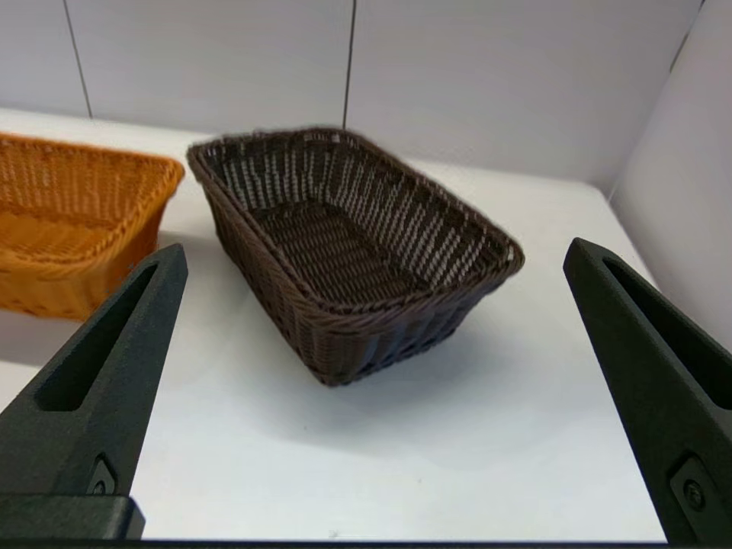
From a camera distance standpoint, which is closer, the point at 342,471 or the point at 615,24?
the point at 342,471

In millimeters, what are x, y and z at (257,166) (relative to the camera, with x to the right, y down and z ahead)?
(-108, -106, 478)

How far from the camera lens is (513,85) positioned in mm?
641

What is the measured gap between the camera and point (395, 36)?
1.978 ft

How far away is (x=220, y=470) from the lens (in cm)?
29.5

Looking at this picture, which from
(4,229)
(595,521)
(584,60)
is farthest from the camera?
(584,60)

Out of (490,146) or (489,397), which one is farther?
(490,146)

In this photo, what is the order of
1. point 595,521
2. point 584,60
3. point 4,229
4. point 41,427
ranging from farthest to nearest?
1. point 584,60
2. point 4,229
3. point 595,521
4. point 41,427

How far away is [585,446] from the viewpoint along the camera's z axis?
34.6cm

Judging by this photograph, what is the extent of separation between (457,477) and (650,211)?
0.470 meters

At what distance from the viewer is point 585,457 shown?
338mm

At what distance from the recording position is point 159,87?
66.8cm

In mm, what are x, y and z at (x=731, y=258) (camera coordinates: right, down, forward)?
(341, -14, 484)

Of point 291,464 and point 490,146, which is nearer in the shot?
point 291,464

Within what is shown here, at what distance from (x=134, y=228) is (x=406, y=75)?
429 millimetres

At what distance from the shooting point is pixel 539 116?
66.3cm

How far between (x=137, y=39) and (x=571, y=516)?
69.7 centimetres

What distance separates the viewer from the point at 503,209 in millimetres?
612

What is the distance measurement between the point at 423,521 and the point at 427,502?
0.012m

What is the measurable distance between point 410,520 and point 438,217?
235 millimetres

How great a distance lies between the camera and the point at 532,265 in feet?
1.694

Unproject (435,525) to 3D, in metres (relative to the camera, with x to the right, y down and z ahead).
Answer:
(0.040, 0.146, 0.288)

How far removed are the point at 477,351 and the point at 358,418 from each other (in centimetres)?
12.2
